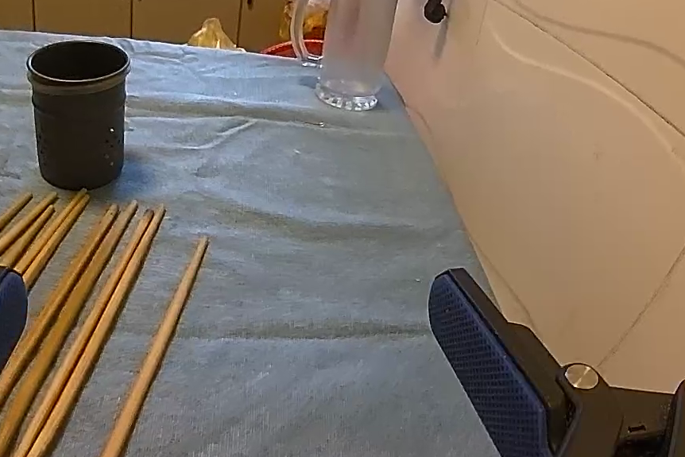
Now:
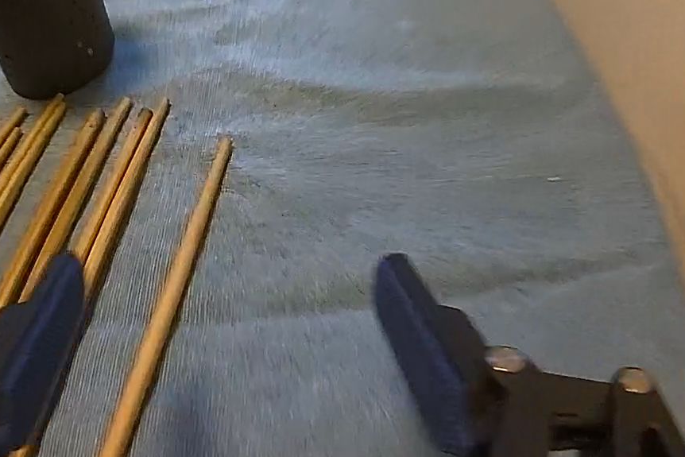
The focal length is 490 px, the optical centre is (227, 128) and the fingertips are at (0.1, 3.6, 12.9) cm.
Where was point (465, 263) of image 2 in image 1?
[353, 321]
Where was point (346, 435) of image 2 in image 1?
[281, 403]
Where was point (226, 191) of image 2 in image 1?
[204, 267]
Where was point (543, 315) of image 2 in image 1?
[405, 352]
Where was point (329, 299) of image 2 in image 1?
[269, 332]
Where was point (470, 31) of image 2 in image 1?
[373, 188]
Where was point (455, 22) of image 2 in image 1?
[363, 182]
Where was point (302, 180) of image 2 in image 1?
[252, 266]
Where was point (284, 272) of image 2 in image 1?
[240, 315]
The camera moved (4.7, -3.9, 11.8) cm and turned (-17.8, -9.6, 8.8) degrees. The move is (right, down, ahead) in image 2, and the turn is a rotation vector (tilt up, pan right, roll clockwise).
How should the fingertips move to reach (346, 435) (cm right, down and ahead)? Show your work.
Same point in image 1: (281, 403)
Lens distortion: large, but it has little effect on this depth
Without the rotation = (281, 403) rotated by (17.8, 9.6, -8.8) degrees = (384, 218)
Disparity in y = 218 - 435 = -217 px
Pixels from centre = 218 - 128 = 90 px
Depth = (focal length * move down - pixels from centre * move ahead) / disparity = (490 * (-3.9) - 90 * 11.8) / (-217) = (-1911 - 1062) / (-217) = -2973 / (-217) = 13.7 cm
Right of the camera: about 4.0 cm
Down from the camera: about 10.3 cm
From the fingertips = (right, down, depth) - fingertips = (4.0, 10.3, 13.7) - (0.1, 3.6, 12.9) = (3.9, 6.7, 0.8) cm
Between the fingers? no
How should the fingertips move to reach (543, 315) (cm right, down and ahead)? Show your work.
Same point in image 1: (405, 352)
Lens distortion: large, but it has little effect on this depth
Without the rotation = (405, 352) rotated by (17.8, 9.6, -8.8) degrees = (507, 162)
Disparity in y = 162 - 315 = -153 px
Pixels from centre = 162 - 128 = 34 px
Depth = (focal length * move down - pixels from centre * move ahead) / disparity = (490 * (-3.9) - 34 * 11.8) / (-153) = (-1911 - 401.2) / (-153) = -2312.2 / (-153) = 15.1 cm
Right of the camera: about 12.3 cm
Down from the camera: about 7.3 cm
From the fingertips = (right, down, depth) - fingertips = (12.3, 7.3, 15.1) - (0.1, 3.6, 12.9) = (12.2, 3.7, 2.2) cm
Between the fingers? no
